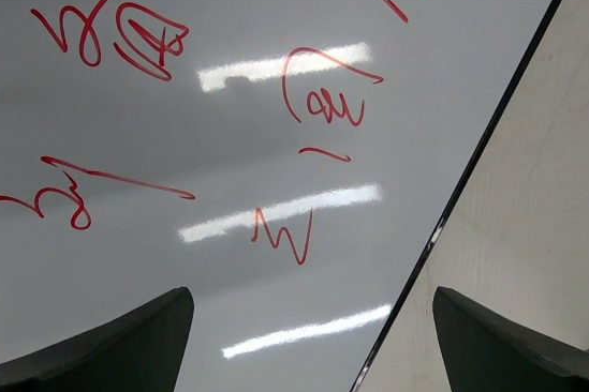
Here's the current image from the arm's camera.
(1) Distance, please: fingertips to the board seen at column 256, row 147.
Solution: About 9.2 cm.
